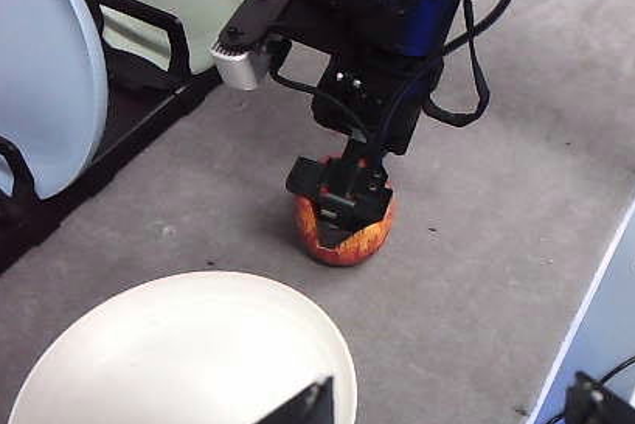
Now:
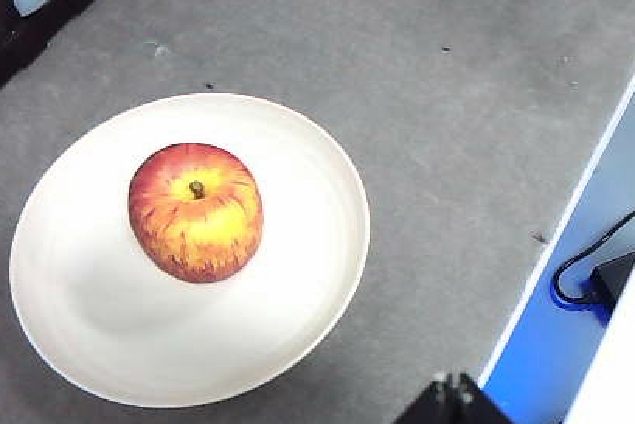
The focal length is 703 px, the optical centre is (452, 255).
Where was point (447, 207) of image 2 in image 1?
[432, 379]
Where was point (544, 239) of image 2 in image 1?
[525, 412]
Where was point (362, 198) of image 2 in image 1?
[350, 371]
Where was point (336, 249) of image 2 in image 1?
hidden
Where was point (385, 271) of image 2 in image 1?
out of view
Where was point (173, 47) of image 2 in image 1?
[179, 227]
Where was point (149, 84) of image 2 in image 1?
[154, 261]
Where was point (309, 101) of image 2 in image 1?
[304, 277]
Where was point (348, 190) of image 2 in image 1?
[337, 364]
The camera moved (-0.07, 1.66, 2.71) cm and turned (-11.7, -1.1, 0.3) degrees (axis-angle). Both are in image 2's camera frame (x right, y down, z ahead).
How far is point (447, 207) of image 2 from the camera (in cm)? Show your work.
Match in image 1: (432, 379)
Lens distortion: small
Without the rotation = (432, 379) rotated by (11.7, 1.1, -0.3) degrees = (446, 234)
Parallax in y = 234 − 207 = 27 px
Pixels from centre = 234 − 255 = -21 px
Depth = (focal length × move down − pixels from centre × move ahead) / parallax = (703 × 1.66 − (-21) × 2.71) / 27 = (1166.98 − (-56.91)) / 27 = 1223.89 / 27 = 45.3 cm
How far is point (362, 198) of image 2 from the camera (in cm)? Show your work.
Match in image 1: (350, 371)
Lens distortion: small
Without the rotation = (350, 371) rotated by (11.7, 1.1, -0.3) degrees = (365, 227)
Parallax in y = 227 − 198 = 29 px
Pixels from centre = 227 − 255 = -28 px
Depth = (focal length × move down − pixels from centre × move ahead) / parallax = (703 × 1.66 − (-28) × 2.71) / 29 = (1166.98 − (-75.88)) / 29 = 1242.86 / 29 = 42.9 cm
